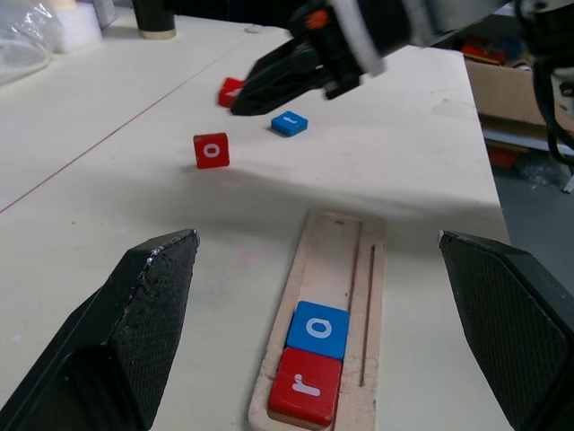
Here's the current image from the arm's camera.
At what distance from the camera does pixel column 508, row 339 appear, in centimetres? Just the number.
7.0
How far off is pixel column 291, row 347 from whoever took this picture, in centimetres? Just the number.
20.1
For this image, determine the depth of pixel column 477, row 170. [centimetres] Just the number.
38.7
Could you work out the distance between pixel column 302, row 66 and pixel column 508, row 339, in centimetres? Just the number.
20.3
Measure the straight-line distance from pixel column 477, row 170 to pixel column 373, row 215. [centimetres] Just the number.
16.3
